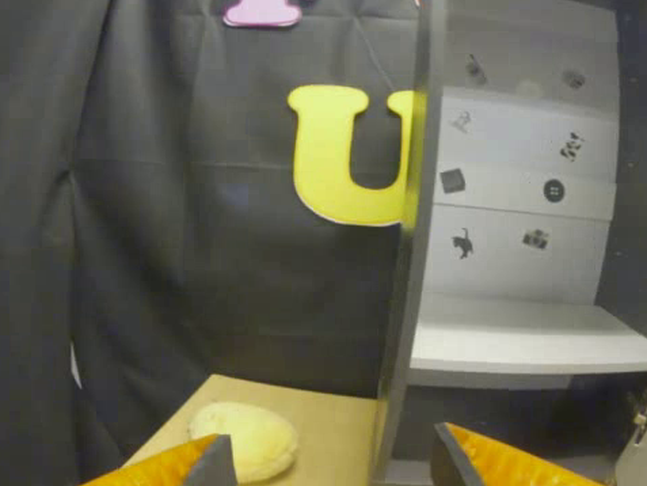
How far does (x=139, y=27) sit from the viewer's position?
891mm

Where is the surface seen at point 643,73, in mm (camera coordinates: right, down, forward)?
(541, -317, 531)

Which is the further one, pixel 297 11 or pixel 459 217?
pixel 297 11

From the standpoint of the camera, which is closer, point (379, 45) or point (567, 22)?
point (567, 22)

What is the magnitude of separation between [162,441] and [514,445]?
25.20 inches

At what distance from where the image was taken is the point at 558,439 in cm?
56.3

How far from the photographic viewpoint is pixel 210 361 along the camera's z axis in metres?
0.999

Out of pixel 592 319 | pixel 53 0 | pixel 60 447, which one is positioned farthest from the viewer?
pixel 60 447

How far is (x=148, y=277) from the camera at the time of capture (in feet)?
3.168

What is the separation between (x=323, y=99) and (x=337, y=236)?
0.336 m

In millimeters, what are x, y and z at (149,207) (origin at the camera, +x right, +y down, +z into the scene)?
(-394, -89, 925)

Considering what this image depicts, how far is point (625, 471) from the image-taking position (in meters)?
0.426

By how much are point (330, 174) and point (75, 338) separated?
789 mm

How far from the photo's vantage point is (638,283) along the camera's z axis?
0.551 m

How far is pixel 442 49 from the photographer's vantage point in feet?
1.268

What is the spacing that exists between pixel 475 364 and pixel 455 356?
2.7 cm

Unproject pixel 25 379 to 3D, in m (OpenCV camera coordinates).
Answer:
(-0.685, 0.364, 0.779)

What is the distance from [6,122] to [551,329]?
3.585ft

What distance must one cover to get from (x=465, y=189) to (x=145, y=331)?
0.819 meters

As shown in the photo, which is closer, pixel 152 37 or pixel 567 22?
pixel 567 22

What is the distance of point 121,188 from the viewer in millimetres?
919

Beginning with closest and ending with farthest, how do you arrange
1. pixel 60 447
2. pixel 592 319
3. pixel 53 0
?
1. pixel 592 319
2. pixel 53 0
3. pixel 60 447

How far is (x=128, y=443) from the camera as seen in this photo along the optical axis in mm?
1046
